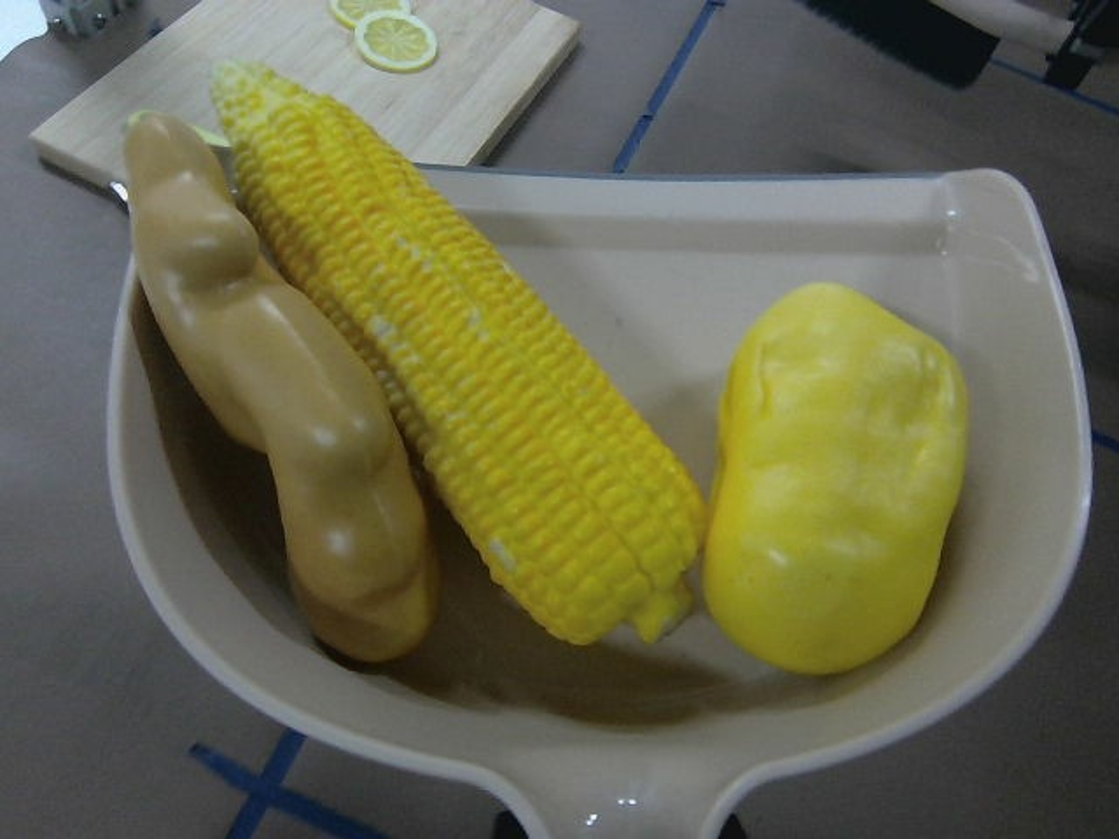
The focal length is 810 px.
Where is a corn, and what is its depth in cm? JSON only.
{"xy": [474, 387], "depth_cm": 17.7}
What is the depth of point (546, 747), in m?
0.158
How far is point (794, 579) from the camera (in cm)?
16.7
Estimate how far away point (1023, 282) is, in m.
0.208
